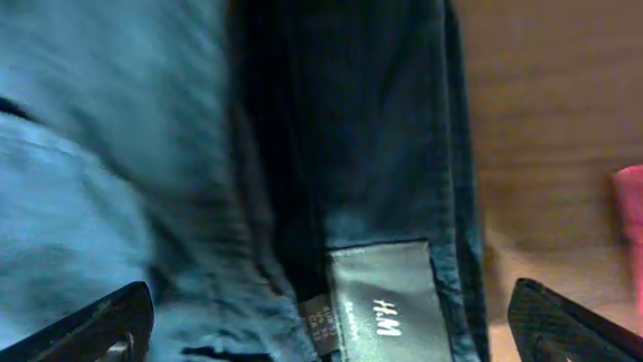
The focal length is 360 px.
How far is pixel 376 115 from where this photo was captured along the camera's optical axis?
0.109m

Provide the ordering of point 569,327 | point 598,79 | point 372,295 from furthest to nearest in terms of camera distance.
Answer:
point 372,295 → point 598,79 → point 569,327

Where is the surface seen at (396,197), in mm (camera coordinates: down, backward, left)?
(5, -112, -23)

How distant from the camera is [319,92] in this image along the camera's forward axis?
111mm

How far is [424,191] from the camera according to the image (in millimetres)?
109

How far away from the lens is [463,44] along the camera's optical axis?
0.341 feet

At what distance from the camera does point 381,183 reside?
112 millimetres

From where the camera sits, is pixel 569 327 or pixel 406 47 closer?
pixel 569 327

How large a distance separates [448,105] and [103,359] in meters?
0.109

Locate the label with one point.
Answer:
[378, 303]

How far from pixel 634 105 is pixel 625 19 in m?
0.023

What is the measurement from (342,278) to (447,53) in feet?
0.251

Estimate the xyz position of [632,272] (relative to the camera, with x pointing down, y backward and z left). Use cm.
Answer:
(2.6, -10.0, -8.8)

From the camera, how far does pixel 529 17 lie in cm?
9.8

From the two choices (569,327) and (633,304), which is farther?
(633,304)

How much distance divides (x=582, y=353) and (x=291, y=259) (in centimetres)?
8.2

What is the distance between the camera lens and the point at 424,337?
0.385 feet

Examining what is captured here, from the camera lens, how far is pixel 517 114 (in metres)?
0.103
